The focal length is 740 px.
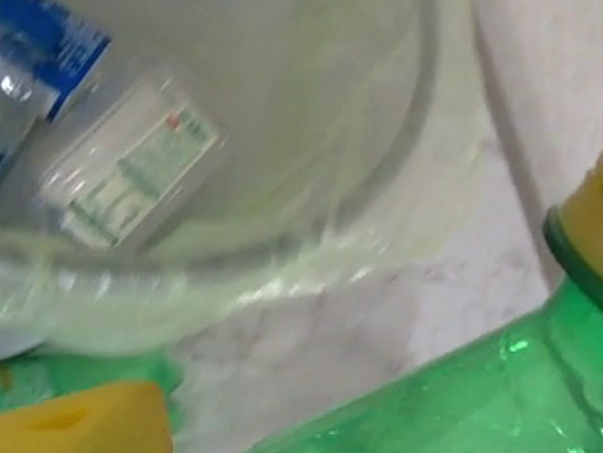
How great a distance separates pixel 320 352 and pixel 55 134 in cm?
25.8

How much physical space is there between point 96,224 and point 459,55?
17.9 centimetres

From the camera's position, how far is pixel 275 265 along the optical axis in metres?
0.209

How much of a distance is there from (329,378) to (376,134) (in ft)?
1.028

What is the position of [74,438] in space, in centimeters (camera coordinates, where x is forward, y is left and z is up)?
(8.0, 2.3, -2.2)

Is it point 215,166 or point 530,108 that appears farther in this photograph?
point 530,108

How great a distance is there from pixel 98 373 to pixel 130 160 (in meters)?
0.124

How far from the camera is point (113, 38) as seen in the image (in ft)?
1.401

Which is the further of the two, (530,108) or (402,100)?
(530,108)

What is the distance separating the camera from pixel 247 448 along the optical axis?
0.493 meters

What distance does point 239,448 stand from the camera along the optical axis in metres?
0.491

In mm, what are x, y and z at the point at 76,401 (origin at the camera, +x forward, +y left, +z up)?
(91, 26, -20)

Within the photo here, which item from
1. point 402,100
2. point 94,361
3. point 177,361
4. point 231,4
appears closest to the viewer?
point 402,100

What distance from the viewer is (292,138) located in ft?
1.098

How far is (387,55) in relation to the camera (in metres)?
0.291

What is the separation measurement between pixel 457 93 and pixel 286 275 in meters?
0.098

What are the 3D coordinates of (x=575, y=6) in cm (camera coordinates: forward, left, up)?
(72.2, -28.4, 22.9)

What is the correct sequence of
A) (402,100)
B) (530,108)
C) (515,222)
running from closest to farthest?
1. (402,100)
2. (515,222)
3. (530,108)

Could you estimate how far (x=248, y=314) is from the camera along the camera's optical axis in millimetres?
525

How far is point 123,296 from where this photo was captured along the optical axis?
186mm

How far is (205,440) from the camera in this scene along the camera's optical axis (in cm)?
48.0

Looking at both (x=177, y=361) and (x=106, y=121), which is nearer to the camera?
(x=106, y=121)
